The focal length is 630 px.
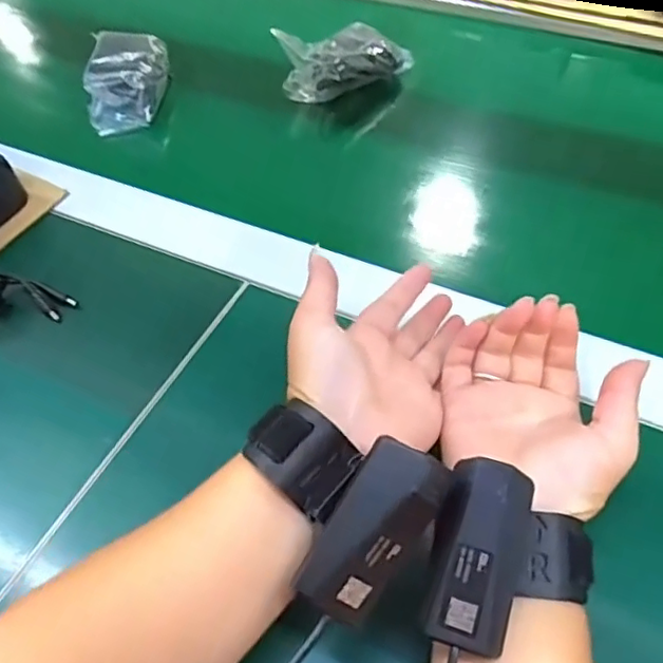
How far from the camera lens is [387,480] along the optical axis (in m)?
0.24

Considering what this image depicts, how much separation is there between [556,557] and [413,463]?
0.275 ft

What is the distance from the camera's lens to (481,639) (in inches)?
9.20

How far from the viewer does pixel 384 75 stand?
602 mm

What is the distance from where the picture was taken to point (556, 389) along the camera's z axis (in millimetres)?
349

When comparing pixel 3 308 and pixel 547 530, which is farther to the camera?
pixel 3 308

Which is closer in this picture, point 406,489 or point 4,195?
point 406,489

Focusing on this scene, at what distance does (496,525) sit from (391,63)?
0.49 metres

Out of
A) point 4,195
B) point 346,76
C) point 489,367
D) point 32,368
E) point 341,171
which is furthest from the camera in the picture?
point 341,171

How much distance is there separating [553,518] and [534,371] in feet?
0.31

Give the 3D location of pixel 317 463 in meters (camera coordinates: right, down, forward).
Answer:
(-0.006, 0.055, 0.263)

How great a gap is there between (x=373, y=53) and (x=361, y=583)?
51.3cm

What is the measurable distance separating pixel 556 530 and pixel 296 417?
0.12m

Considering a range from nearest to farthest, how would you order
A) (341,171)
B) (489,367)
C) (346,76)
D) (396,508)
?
(396,508) < (489,367) < (346,76) < (341,171)

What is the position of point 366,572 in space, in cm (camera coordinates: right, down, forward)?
(1.3, 8.9, 23.5)

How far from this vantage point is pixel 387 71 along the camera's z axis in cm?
60.3

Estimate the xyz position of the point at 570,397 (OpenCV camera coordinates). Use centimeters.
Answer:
(13.1, 3.6, 34.8)

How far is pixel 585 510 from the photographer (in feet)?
0.93

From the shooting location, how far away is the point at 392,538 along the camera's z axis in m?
0.23

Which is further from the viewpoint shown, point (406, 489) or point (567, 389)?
point (567, 389)

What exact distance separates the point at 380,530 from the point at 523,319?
0.15 metres

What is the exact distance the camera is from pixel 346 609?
9.30 inches

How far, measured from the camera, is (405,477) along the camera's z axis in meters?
0.24
